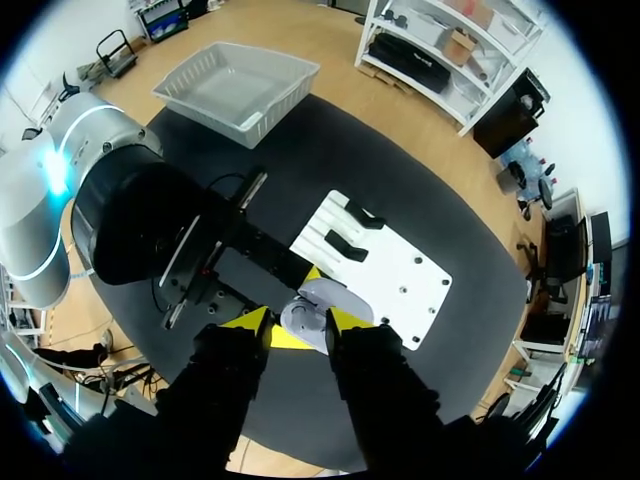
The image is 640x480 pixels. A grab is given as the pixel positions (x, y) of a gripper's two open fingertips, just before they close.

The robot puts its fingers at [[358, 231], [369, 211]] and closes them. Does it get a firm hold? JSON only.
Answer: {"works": true}

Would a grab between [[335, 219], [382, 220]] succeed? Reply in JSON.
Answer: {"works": false, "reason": "slips"}

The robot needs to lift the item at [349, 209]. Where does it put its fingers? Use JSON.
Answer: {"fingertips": [[354, 228], [366, 209]]}

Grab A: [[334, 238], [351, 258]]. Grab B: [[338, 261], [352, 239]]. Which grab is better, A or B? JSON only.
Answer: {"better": "B", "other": "too_narrow"}

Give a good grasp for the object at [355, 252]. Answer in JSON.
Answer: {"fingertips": [[335, 259], [349, 237]]}

